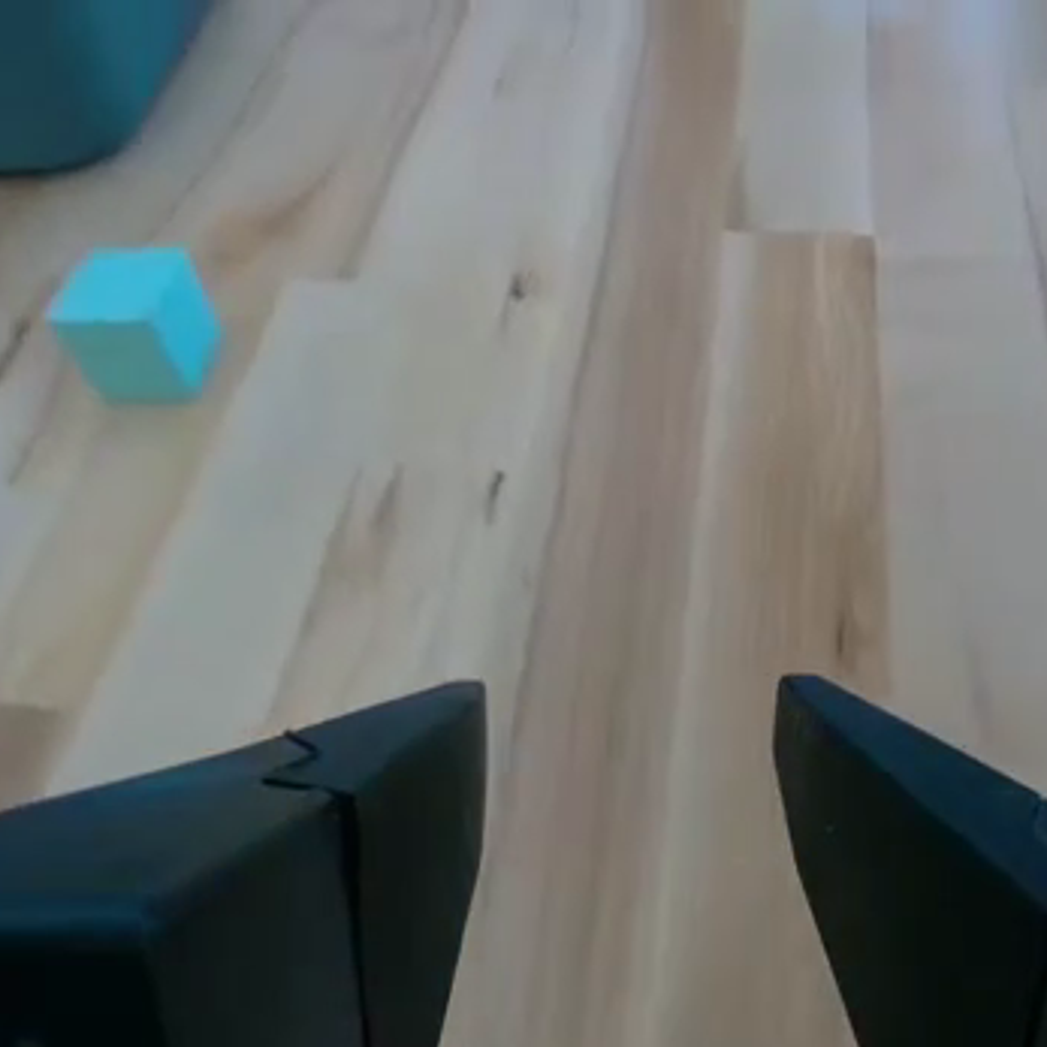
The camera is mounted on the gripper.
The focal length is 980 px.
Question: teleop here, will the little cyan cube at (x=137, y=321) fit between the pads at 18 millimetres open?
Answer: No.

